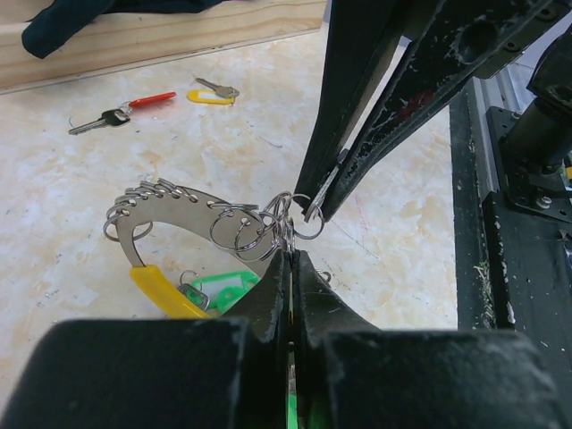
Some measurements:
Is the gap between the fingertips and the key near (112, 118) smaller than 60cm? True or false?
True
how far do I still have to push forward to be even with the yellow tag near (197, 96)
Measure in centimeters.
25.7
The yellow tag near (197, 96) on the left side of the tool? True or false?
True
